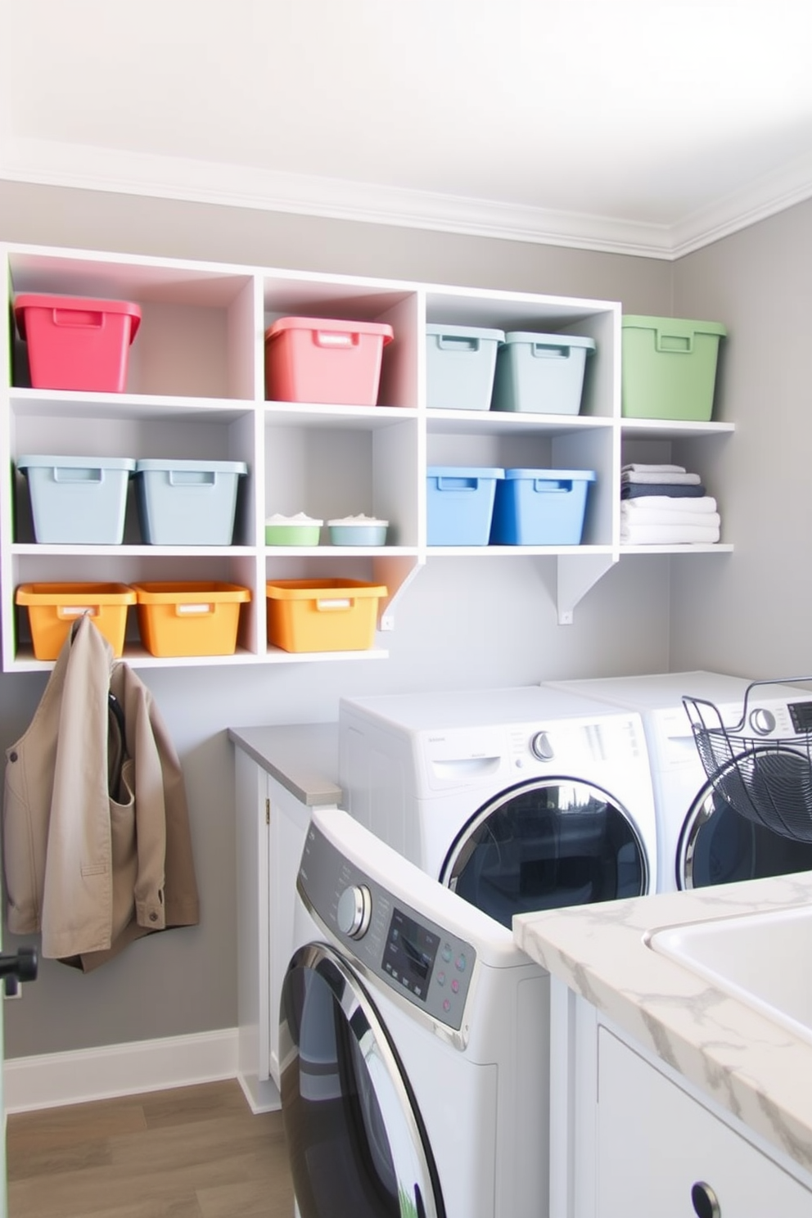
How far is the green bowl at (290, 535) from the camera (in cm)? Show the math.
Opposite edges: (265, 535), (320, 536)
Physical size ≈ 13.9 cm
Size in pixels = sqrt((320 - 265)^2 + (536 - 535)^2) = 55 px
Focal length ≈ 1050 px
Depth = focal length * physical size / size in pixels = 1050 * 13.9 / 55 = 265.4 cm
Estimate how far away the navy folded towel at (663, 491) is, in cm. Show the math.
Opposite edges: (620, 491), (704, 488)
Physical size ≈ 24.5 cm
Size in pixels = sqrt((704 - 620)^2 + (491 - 488)^2) = 84 px
Depth = focal length * physical size / size in pixels = 1050 * 24.5 / 84 = 306.2 cm
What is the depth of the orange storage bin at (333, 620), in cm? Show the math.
Opposite edges: (266, 600), (387, 596)
Physical size ≈ 30.9 cm
Size in pixels = sqrt((387 - 266)^2 + (600 - 596)^2) = 121 px
Depth = focal length * physical size / size in pixels = 1050 * 30.9 / 121 = 268.1 cm
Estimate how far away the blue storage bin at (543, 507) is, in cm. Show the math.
Opposite edges: (494, 507), (586, 507)
Physical size ≈ 25.3 cm
Size in pixels = 586 - 494 = 92 px
Depth = focal length * physical size / size in pixels = 1050 * 25.3 / 92 = 288.8 cm
